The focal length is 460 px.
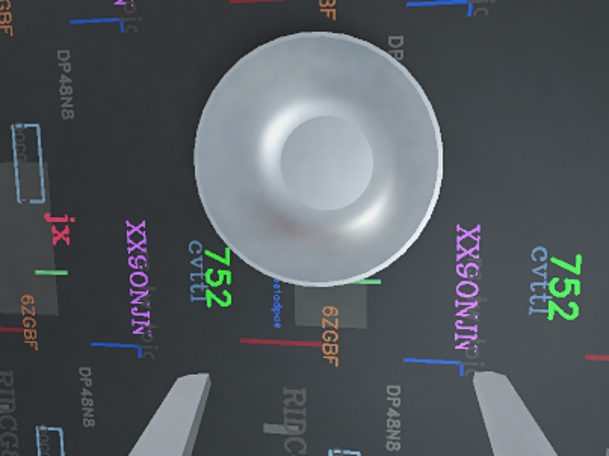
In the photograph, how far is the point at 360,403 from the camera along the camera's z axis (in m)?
0.37

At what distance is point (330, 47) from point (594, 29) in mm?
183

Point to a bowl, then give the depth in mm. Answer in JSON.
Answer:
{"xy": [318, 159], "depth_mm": 349}

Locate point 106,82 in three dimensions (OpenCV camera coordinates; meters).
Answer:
(-0.157, -0.117, 0.384)

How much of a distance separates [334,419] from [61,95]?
345 mm

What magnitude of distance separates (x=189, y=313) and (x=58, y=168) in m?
0.16

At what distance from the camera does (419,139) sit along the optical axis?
306 mm

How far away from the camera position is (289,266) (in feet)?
1.08

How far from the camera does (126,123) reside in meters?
0.39

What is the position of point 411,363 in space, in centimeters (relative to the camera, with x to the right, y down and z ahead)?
(8.5, 10.6, 35.8)

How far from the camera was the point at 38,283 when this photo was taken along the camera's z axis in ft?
1.39

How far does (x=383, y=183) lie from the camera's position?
33.9 centimetres

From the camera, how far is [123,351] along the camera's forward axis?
413 millimetres

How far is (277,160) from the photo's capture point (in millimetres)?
356
